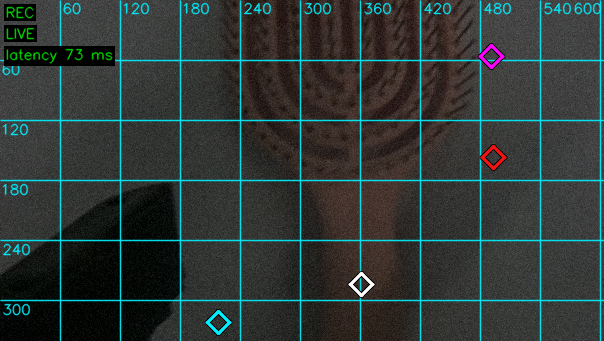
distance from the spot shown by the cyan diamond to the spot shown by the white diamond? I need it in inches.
2.1 inches
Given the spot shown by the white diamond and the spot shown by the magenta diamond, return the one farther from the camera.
the spot shown by the magenta diamond
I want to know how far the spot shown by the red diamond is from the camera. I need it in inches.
5.8 inches
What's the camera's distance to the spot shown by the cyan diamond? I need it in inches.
6.0 inches
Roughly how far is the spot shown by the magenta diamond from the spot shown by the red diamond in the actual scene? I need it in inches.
1.3 inches
